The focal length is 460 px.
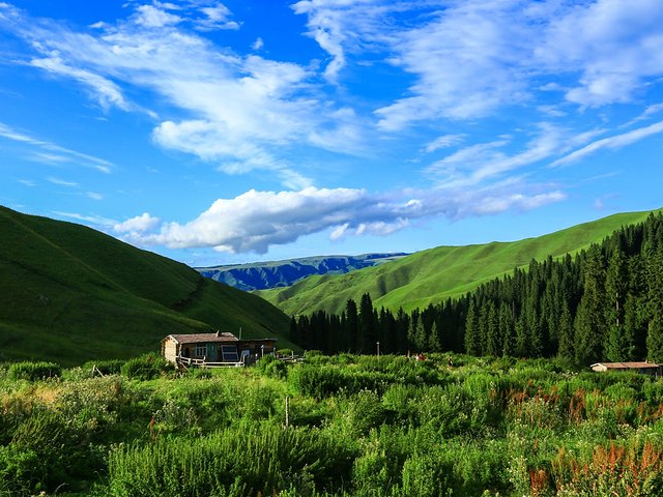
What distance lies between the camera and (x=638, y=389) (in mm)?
19824

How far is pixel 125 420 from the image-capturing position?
13003mm

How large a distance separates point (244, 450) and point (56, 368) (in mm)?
26329

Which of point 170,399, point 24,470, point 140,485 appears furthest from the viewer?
point 170,399

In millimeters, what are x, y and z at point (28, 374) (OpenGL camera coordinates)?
(-17280, -7187, -25569)

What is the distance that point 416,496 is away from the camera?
7.12 metres

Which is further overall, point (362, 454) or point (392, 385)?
point (392, 385)

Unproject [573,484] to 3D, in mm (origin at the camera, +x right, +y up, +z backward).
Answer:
(3784, -3695, -7225)

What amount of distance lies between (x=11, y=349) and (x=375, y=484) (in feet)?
184

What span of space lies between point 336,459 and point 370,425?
11.7ft

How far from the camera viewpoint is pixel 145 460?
7162 millimetres

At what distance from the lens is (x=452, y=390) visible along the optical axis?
15228mm

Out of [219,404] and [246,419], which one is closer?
[246,419]

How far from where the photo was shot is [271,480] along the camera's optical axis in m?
7.35

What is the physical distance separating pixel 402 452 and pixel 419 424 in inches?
153

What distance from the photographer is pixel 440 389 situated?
598 inches

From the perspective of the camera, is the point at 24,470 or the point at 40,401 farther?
the point at 40,401

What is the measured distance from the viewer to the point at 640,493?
6.66m

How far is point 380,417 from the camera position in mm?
13081

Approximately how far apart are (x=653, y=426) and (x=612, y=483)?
742 centimetres

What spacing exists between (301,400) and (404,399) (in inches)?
148

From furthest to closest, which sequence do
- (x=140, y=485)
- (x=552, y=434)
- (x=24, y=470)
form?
(x=552, y=434) > (x=24, y=470) > (x=140, y=485)

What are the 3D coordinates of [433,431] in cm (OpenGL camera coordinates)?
(263, -474, -1185)
